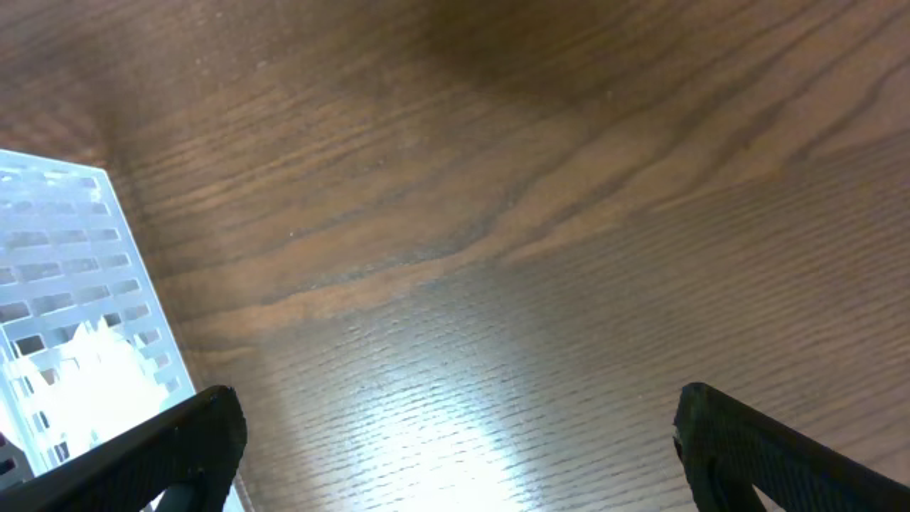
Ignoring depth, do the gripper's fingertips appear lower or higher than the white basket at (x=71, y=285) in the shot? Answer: lower
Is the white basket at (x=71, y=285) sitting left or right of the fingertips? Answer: left
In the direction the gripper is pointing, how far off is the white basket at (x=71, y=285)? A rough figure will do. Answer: 10 cm
